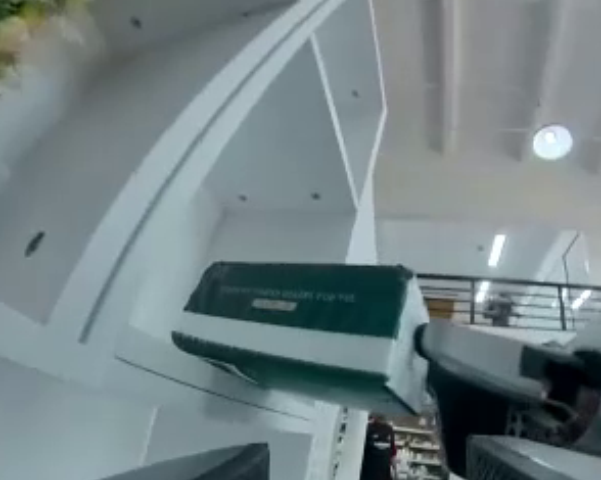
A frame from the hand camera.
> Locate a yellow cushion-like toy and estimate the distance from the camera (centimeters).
yellow cushion-like toy not found
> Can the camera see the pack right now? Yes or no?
yes
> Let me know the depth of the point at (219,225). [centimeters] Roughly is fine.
55
